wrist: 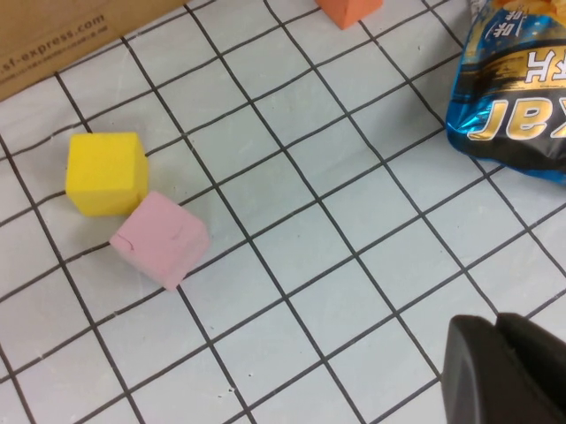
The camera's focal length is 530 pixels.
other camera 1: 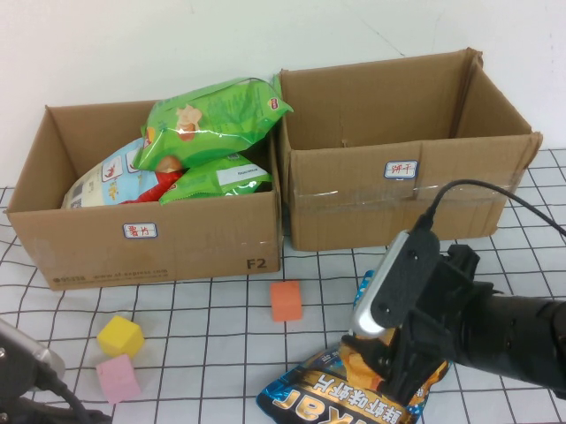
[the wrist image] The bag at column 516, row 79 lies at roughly 0.30m from the camera.
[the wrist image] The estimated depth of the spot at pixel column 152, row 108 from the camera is 0.34m.
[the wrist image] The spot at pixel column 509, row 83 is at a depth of 0.30m.
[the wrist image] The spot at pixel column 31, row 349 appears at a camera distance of 0.29m.
